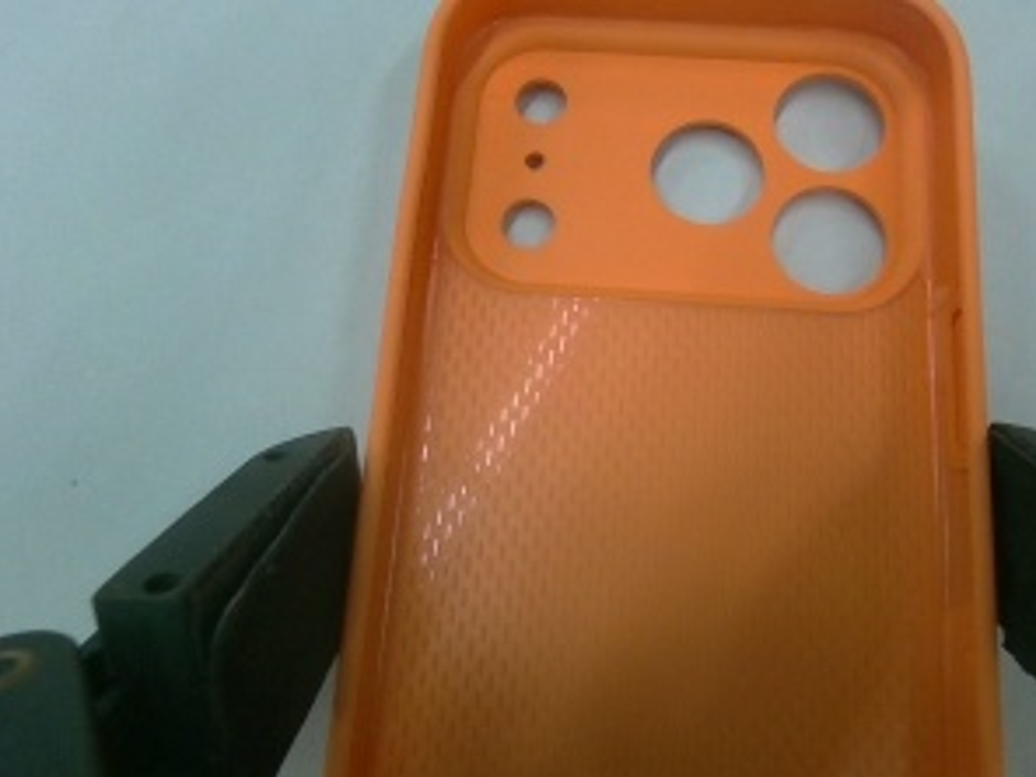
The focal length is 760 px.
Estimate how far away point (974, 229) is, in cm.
9.2
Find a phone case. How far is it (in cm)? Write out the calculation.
Position in the image: (670, 635)
Endpoints: (376, 420), (981, 420)
Span in pixels = 981 - 376 = 605 px
Physical span ≈ 7.0 cm
Depth = focal length * physical span / span in pixels = 760 * 7.0 / 605 = 8.8 cm
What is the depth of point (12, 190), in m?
0.12
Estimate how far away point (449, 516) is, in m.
0.09
